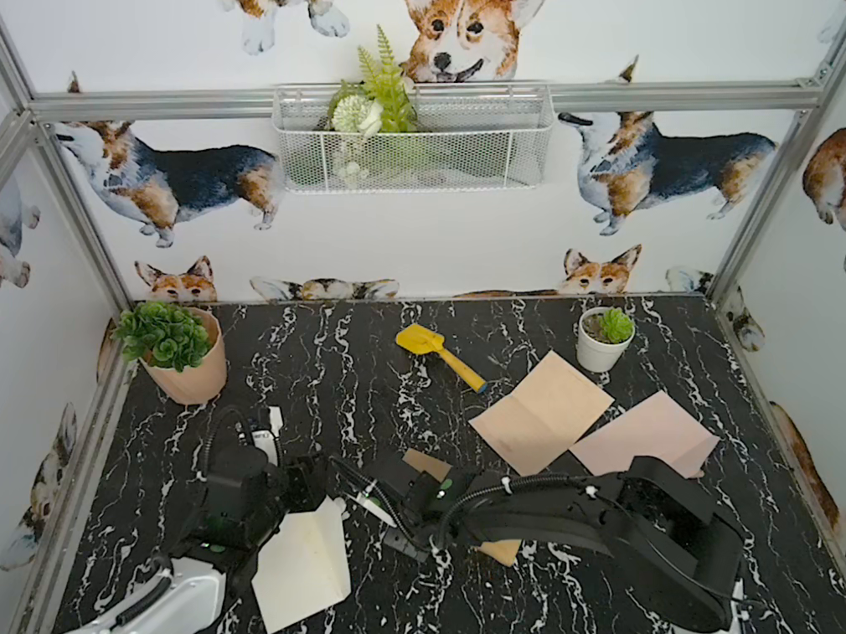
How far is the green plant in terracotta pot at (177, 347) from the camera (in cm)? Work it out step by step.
Opposite edges: (134, 304), (220, 390)
Actual size ≈ 18.9 cm
Apparent size = √((220 - 134)² + (390 - 304)²) = 122 px
Focal length ≈ 630 px
Distance from the camera = focal length · actual size / apparent size = 630 · 18.9 / 122 = 97.6 cm
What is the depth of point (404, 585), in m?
0.89
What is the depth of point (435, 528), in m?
0.67
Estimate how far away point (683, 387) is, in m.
1.11
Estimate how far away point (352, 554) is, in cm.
91.4
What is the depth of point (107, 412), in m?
1.11
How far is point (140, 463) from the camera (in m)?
1.01
